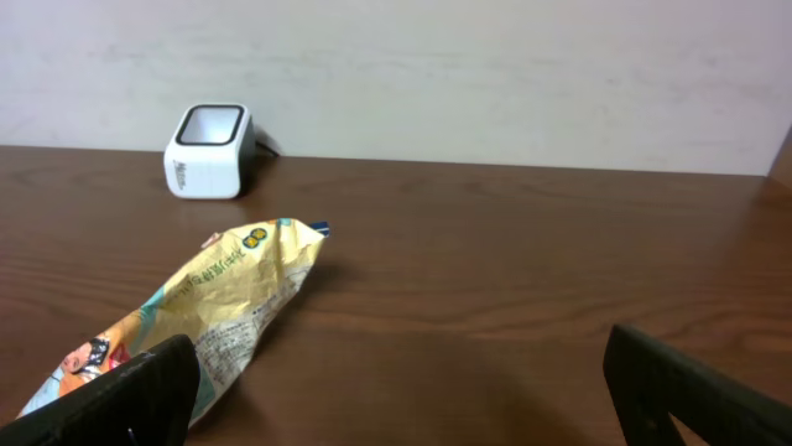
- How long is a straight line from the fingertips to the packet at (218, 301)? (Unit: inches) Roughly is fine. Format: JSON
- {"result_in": 8}
